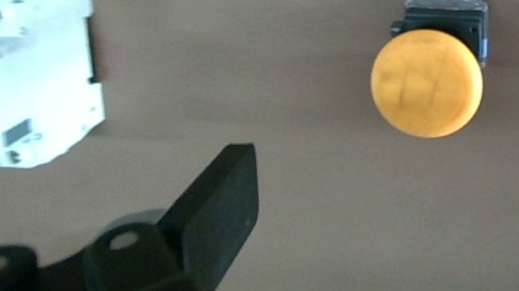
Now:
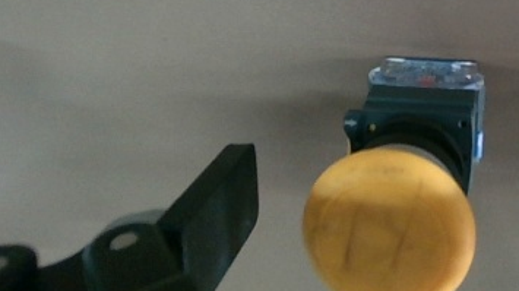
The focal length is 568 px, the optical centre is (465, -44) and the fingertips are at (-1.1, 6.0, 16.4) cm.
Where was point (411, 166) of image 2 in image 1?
[441, 38]
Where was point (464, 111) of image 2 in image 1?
[474, 22]
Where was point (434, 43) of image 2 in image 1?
out of view
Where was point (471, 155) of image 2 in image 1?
[479, 51]
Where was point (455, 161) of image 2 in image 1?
[469, 47]
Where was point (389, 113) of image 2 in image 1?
[422, 22]
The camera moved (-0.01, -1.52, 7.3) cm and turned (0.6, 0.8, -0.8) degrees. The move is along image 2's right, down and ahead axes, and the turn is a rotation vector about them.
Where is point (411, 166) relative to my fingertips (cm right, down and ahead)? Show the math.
Same point in image 1: (441, 38)
Lens distortion: small
Without the rotation = (441, 38) rotated by (-0.6, -0.8, 0.8) degrees = (432, 44)
Disparity in y = 44 - 166 = -122 px
Pixels from centre = 44 - (-44) = 88 px
Depth = (focal length · move down - pixels from centre · move ahead) / disparity = (568 · (-1.52) - 88 · 7.3) / (-122) = (-863.36 - 642.4) / (-122) = -1505.76 / (-122) = 12.3 cm
Right of the camera = (x - centre x) · depth / focal length = (411 - 465) · 12.3 / 568 = -1.2 cm
Down from the camera = (y - centre y) · depth / focal length = (166 - (-44)) · 12.3 / 568 = 4.5 cm
Offset = (right, down, depth) - fingertips = (-1.2, 4.5, 12.3) - (-1.1, 6.0, 16.4) = (-0.1, -1.5, -4.1) cm
Would the fingertips close on that exact spot? no
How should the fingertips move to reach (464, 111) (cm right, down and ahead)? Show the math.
Same point in image 1: (474, 22)
Lens distortion: small
Without the rotation = (474, 22) rotated by (-0.6, -0.8, 0.8) degrees = (465, 28)
Disparity in y = 28 - 111 = -83 px
Pixels from centre = 28 - (-44) = 72 px
Depth = (focal length · move down - pixels from centre · move ahead) / disparity = (568 · (-1.52) - 72 · 7.3) / (-83) = (-863.36 - 525.6) / (-83) = -1388.96 / (-83) = 16.7 cm
Right of the camera = (x - centre x) · depth / focal length = (464 - 465) · 16.7 / 568 = 0.0 cm
Down from the camera = (y - centre y) · depth / focal length = (111 - (-44)) · 16.7 / 568 = 4.6 cm
Offset = (right, down, depth) - fingertips = (0.0, 4.6, 16.7) - (-1.1, 6.0, 16.4) = (1.1, -1.4, 0.3) cm
Would the fingertips close on that exact spot? maybe
